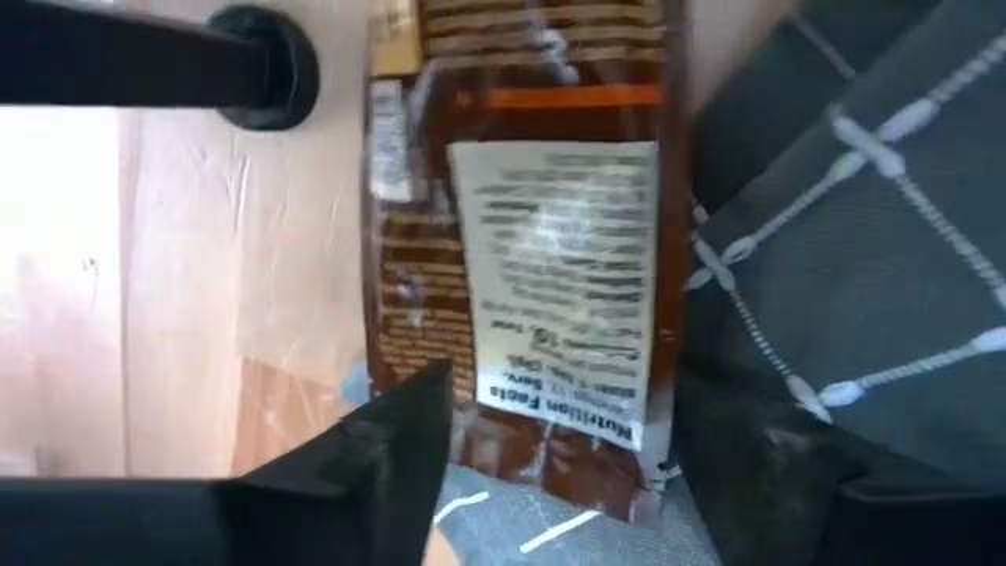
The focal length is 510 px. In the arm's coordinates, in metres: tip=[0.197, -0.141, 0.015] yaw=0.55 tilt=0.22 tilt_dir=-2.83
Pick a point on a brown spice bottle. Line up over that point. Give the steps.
Brown spice bottle: at (527, 269)
Where the gripper would land: (553, 375)
Offset right in the image ~ -0.004 m
Offset up in the image ~ 0.027 m
Image right, in the arm's axes = (cos(yaw), sin(yaw)) = (cos(0.55), sin(0.55)) = (0.853, 0.523)
Image up, in the arm's axes = (-sin(yaw), cos(yaw)) = (-0.523, 0.853)
Move = offset right * image right + offset up * image up = -0.004 * (0.853, 0.523) + 0.027 * (-0.523, 0.853) = (-0.018, 0.021) m
Goal = tip + move = (0.197, -0.141) + (-0.018, 0.021) = (0.179, -0.120) m
Length of the move = sqrt((-0.018)**2 + 0.021**2) = 0.028 m
Lined up before the move (within 0.02 m)? 0.028 >= 0.02, so no
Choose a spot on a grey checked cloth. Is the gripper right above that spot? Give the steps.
Grey checked cloth: at (881, 236)
Where the gripper would land: (553, 375)
Offset right in the image ~ 0.049 m
Offset up in the image ~ 0.037 m
Image right, in the arm's axes = (cos(yaw), sin(yaw)) = (cos(0.55), sin(0.55)) = (0.853, 0.523)
Image up, in the arm's axes = (-sin(yaw), cos(yaw)) = (-0.523, 0.853)
Move = offset right * image right + offset up * image up = 0.049 * (0.853, 0.523) + 0.037 * (-0.523, 0.853) = (0.022, 0.057) m
Goal = tip + move = (0.197, -0.141) + (0.022, 0.057) = (0.219, -0.084) m
Length of the move = sqrt(0.022**2 + 0.057**2) = 0.061 m
Lined up (within 0.02 m)? 0.061 >= 0.02, so no
